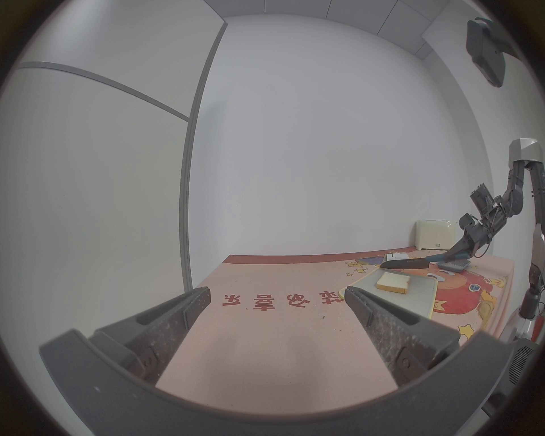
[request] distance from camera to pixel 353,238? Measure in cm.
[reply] Approx. 66.3 cm
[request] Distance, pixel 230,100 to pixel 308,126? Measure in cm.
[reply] Approx. 44.5 cm
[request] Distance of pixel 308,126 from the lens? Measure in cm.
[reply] Approx. 65.9 cm
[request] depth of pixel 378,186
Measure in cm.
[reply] Approx. 66.7 cm
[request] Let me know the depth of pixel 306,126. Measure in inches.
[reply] Approx. 25.9 in
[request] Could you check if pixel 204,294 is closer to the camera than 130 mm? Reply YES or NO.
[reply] YES
